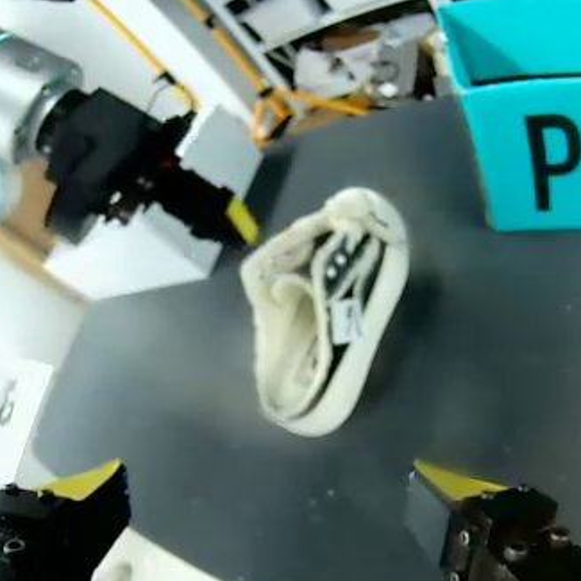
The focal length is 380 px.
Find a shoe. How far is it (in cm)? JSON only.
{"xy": [324, 285], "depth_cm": 29.1}
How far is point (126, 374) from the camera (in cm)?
55.5
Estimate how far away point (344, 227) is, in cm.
30.6
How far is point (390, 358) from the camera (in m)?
0.321
